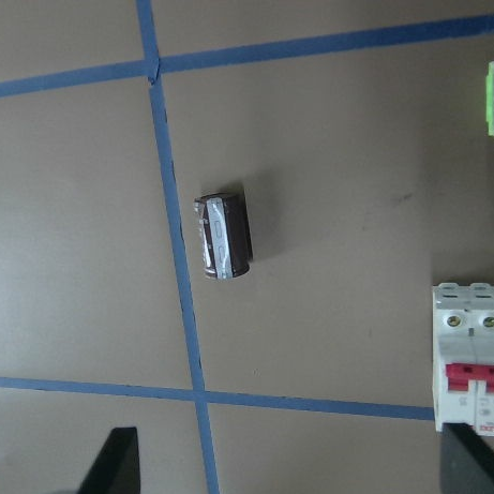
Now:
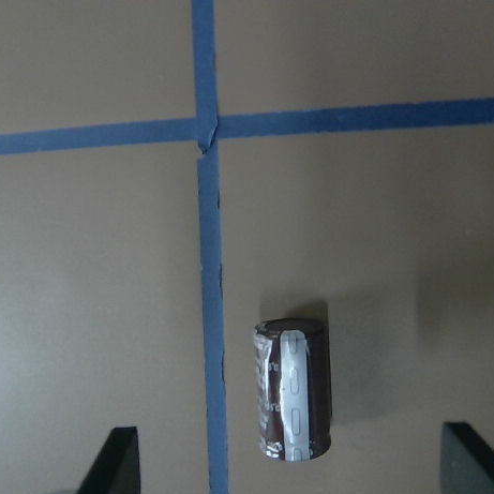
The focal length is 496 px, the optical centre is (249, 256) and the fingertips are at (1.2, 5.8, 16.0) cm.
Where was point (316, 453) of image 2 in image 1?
[237, 273]
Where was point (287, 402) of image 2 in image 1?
[216, 243]
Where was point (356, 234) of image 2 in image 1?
[257, 133]
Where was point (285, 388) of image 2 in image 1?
[213, 234]
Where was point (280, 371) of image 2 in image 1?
[209, 223]
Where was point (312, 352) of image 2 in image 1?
[228, 210]
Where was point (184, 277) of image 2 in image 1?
[149, 171]
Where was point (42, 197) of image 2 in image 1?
[48, 124]
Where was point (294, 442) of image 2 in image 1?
[221, 266]
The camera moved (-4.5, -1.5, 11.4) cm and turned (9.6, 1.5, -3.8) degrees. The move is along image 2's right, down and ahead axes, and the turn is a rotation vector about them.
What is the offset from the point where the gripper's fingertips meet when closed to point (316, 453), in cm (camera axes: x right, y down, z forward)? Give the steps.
In image 1: (237, 273)
Lens distortion: small
Without the rotation = (237, 273) rotated by (-9.6, -1.5, 3.8) degrees = (220, 356)
Shift in y = 356 - 453 = -97 px
Pixels from centre = 356 - 256 = 100 px
Depth = (focal length * move down - pixels from centre * move ahead) / shift = (496 * (-1.5) - 100 * 11.4) / (-97) = (-744 - 1140) / (-97) = -1884 / (-97) = 19.4 cm
Right of the camera = (x - centre x) * depth / focal length = (316 - 249) * 19.4 / 496 = 2.6 cm
Down from the camera = (y - centre y) * depth / focal length = (453 - 256) * 19.4 / 496 = 7.7 cm
Offset = (right, down, depth) - fingertips = (2.6, 7.7, 19.4) - (1.2, 5.8, 16.0) = (1.4, 1.9, 3.4) cm
Between the fingers? no
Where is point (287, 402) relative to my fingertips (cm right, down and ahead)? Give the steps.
In image 1: (216, 243)
Lens distortion: small
Without the rotation = (216, 243) rotated by (-9.6, -1.5, 3.8) degrees = (201, 324)
Shift in x = 201 - 287 = -86 px
Pixels from centre = 201 - 249 = -48 px
Depth = (focal length * move right - pixels from centre * move ahead) / shift = (496 * (-4.5) - (-48) * 11.4) / (-86) = (-2232 - (-547.2)) / (-86) = -1684.8 / (-86) = 19.6 cm
Right of the camera = (x - centre x) * depth / focal length = (287 - 249) * 19.6 / 496 = 1.5 cm
Down from the camera = (y - centre y) * depth / focal length = (402 - 256) * 19.6 / 496 = 5.8 cm
Offset = (right, down, depth) - fingertips = (1.5, 5.8, 19.6) - (1.2, 5.8, 16.0) = (0.3, 0.0, 3.6) cm
Between the fingers? no
